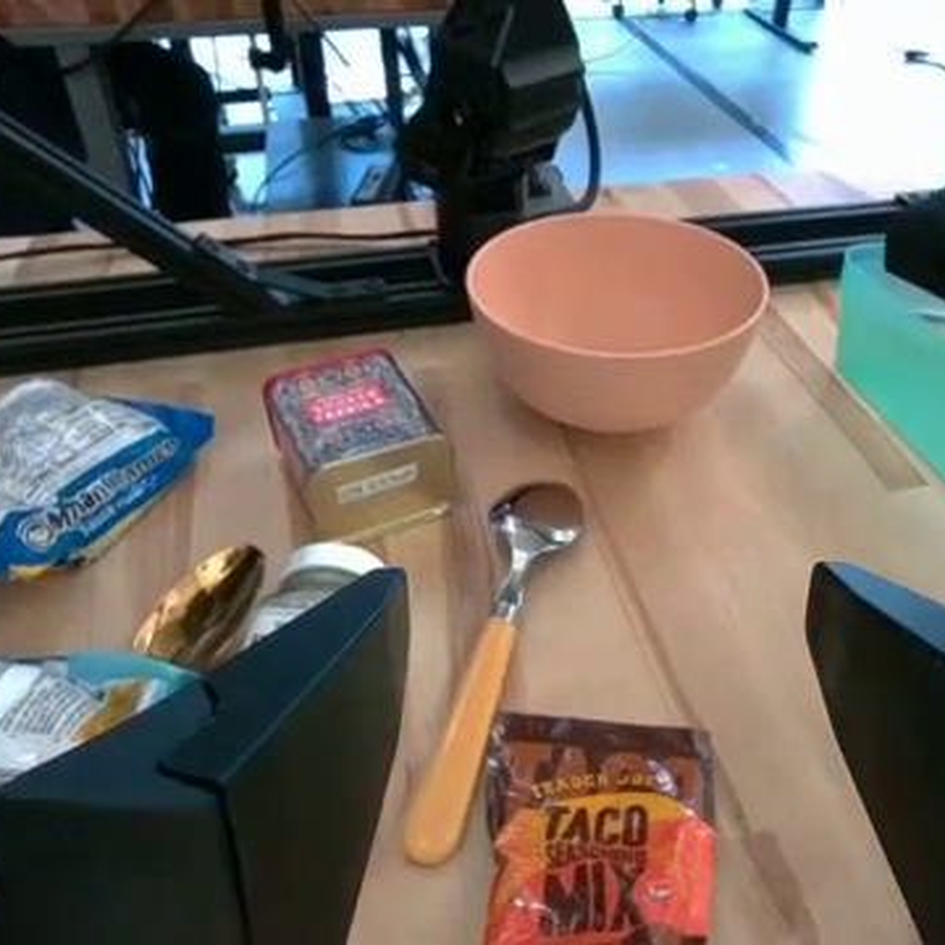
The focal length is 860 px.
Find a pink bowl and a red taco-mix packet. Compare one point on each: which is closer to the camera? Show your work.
Pink bowl: at (618, 300), depth ≈ 48.6 cm
Red taco-mix packet: at (599, 786), depth ≈ 29.1 cm
Compare the depths: 29.1 < 48.6
Answer: red taco-mix packet
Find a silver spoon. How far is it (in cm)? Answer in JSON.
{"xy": [536, 513], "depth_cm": 39.3}
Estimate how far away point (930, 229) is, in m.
0.292
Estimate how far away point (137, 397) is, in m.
0.469
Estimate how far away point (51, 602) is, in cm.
35.7
